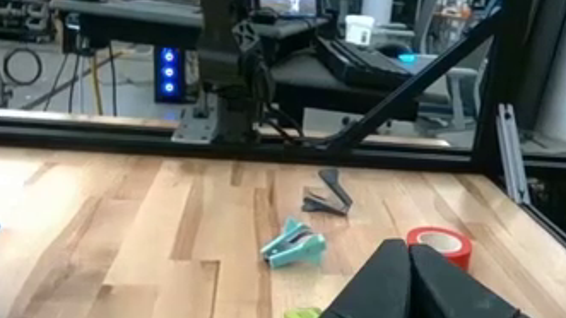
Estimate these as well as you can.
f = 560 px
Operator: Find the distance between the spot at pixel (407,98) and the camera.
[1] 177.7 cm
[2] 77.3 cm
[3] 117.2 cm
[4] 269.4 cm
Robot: [2] 77.3 cm
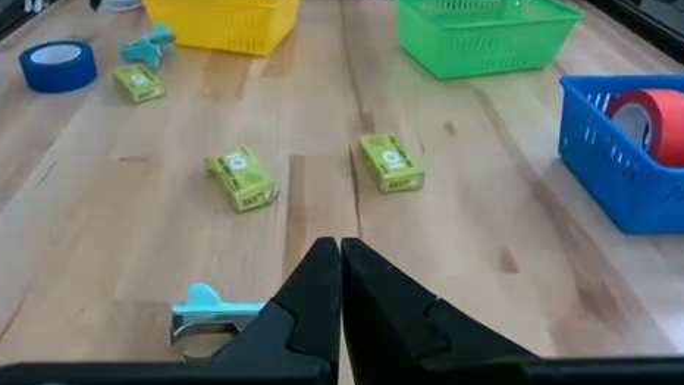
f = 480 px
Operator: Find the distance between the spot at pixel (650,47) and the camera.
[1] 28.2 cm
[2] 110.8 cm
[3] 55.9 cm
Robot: [3] 55.9 cm
